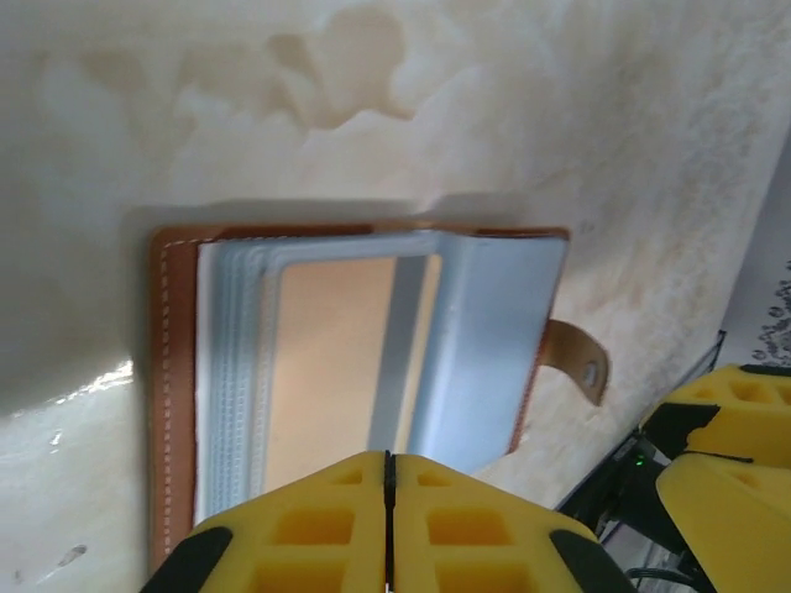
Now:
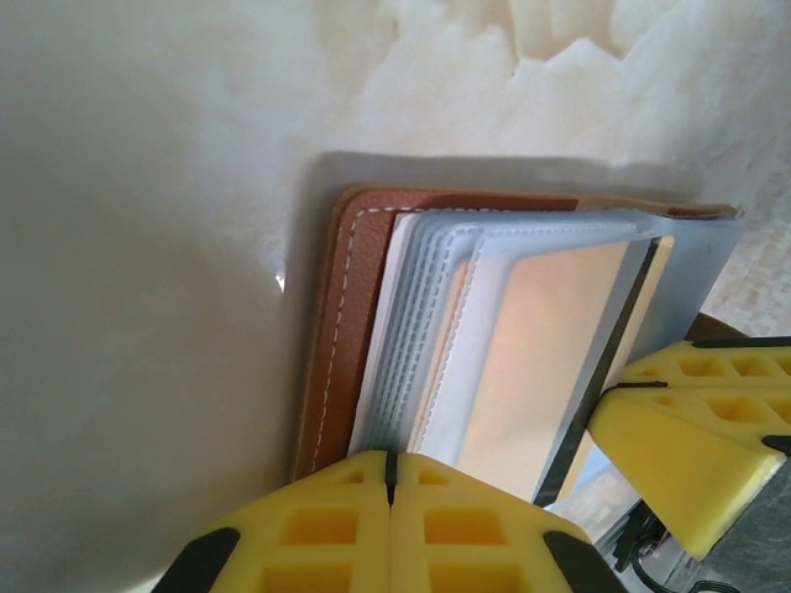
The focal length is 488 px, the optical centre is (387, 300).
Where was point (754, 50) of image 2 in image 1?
[547, 101]
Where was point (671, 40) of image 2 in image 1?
[456, 102]
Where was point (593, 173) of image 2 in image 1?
[408, 206]
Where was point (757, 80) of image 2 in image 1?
[560, 123]
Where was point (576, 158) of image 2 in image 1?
[386, 196]
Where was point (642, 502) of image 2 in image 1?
[569, 497]
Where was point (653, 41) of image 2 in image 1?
[437, 104]
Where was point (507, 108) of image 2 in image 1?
[306, 165]
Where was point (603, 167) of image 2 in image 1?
[417, 200]
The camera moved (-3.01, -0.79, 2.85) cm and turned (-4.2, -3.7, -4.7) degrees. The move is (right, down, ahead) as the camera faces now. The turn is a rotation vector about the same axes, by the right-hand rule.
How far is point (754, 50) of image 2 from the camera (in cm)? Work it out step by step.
In image 1: (547, 101)
Lens distortion: small
Corrected for the turn = (547, 101) rotated by (4.2, 3.7, 4.7) degrees = (607, 68)
Parallax in x = 607 − 754 = -147 px
Pixels from centre = 607 − 387 = 220 px
Depth = (focal length × move right − pixels from centre × move ahead) ÷ parallax = (488 × (-3.01) − 220 × 2.85) ÷ (-147) = (-1468.88 − 627) ÷ (-147) = -2095.88 ÷ (-147) = 14.3 cm
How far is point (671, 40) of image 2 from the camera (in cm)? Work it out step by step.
In image 1: (456, 102)
Lens distortion: small
Corrected for the turn = (456, 102) rotated by (4.2, 3.7, 4.7) degrees = (510, 64)
Parallax in x = 510 − 671 = -161 px
Pixels from centre = 510 − 387 = 123 px
Depth = (focal length × move right − pixels from centre × move ahead) ÷ parallax = (488 × (-3.01) − 123 × 2.85) ÷ (-161) = (-1468.88 − 350.55) ÷ (-161) = -1819.43 ÷ (-161) = 11.3 cm
